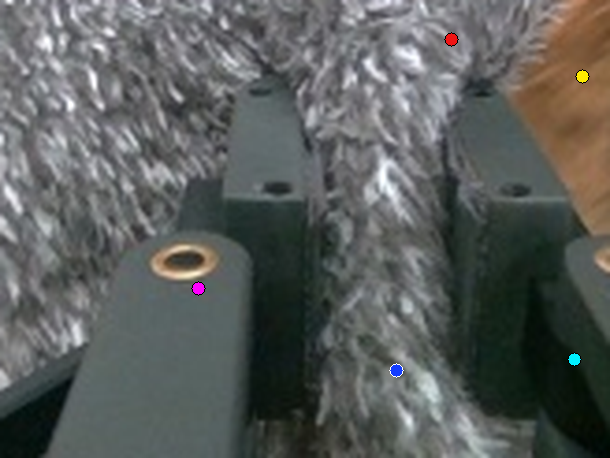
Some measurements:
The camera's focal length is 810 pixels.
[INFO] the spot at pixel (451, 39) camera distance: 10cm
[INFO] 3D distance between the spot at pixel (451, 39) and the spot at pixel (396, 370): 4cm
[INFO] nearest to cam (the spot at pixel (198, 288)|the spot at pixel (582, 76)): the spot at pixel (198, 288)
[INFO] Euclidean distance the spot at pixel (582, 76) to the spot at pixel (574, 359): 11cm
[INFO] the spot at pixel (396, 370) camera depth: 8cm
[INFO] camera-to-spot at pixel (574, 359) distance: 7cm
